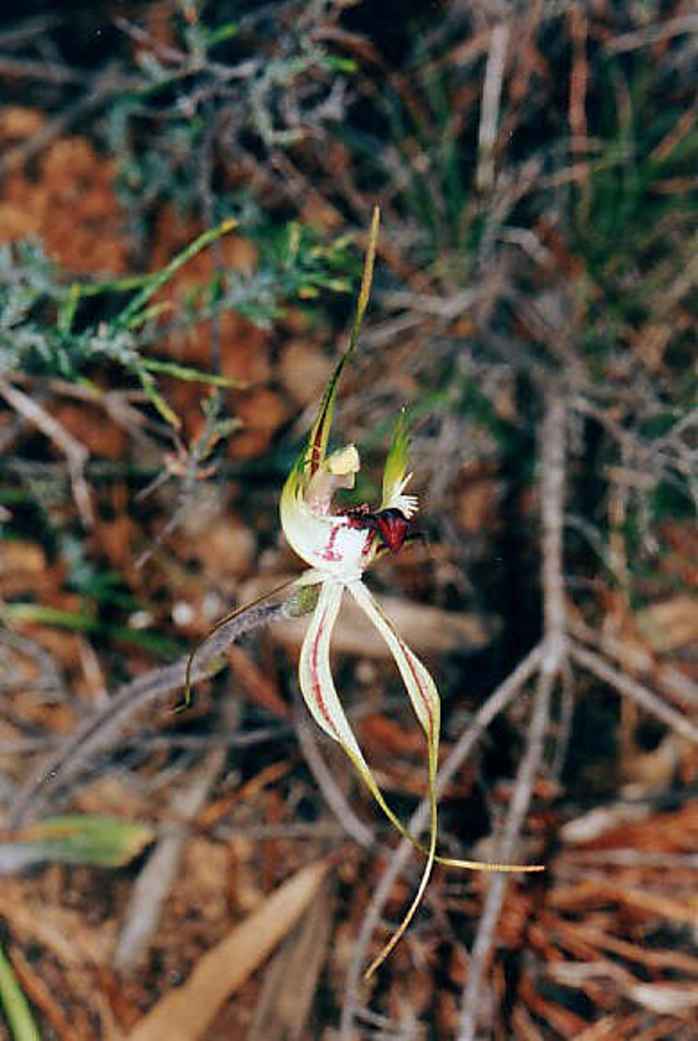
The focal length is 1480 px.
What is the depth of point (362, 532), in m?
0.17
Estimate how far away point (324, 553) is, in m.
0.17
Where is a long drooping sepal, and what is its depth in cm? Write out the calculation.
Pixel: (428, 725)
Edge pixels: (360, 582), (371, 975)
Span in pixels = √((371 - 360)² + (975 - 582)²) = 393 px
True span ≈ 4.6 cm
Depth = focal length · true span / span in pixels = 1480 · 4.6 / 393 = 17.3 cm
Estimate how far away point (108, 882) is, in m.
0.25
